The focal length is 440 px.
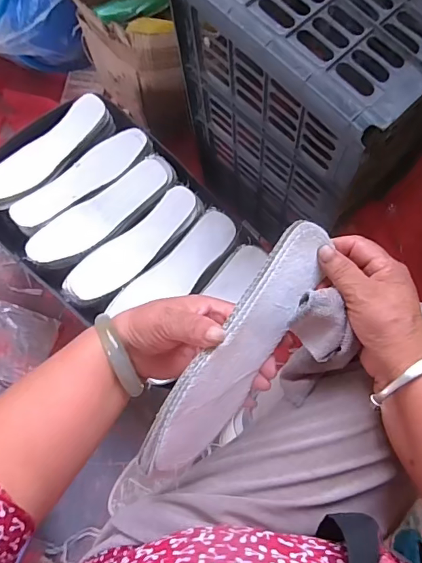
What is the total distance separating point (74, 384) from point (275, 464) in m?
0.171

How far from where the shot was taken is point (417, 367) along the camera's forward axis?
294 millimetres

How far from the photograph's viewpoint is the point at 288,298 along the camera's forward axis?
351 mm

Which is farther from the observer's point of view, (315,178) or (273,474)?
(315,178)

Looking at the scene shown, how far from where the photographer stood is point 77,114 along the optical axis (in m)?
0.728

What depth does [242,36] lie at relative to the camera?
0.427 metres

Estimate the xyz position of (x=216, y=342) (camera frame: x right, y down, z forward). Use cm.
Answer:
(0.6, 4.4, 31.8)

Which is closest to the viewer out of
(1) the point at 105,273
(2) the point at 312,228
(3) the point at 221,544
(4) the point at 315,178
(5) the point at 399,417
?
(3) the point at 221,544

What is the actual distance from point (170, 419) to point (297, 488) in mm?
120

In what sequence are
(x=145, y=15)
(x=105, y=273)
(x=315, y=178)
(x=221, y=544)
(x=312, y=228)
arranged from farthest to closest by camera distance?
(x=145, y=15) > (x=105, y=273) > (x=315, y=178) > (x=312, y=228) > (x=221, y=544)

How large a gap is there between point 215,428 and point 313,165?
32.5cm

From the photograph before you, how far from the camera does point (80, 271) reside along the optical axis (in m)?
0.667

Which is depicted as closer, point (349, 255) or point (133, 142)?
point (349, 255)

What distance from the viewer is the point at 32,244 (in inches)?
26.13

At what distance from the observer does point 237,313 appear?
1.081 ft

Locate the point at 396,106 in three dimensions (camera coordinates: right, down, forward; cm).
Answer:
(17.7, -16.6, 39.8)

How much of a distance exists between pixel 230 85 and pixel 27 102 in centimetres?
61.2

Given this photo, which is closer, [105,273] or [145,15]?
[105,273]

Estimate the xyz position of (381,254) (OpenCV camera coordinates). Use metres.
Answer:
(0.138, -0.022, 0.340)

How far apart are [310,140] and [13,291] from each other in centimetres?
63.5

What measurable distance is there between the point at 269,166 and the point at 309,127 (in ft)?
0.510

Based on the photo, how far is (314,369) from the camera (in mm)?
384

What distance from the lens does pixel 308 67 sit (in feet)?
1.331
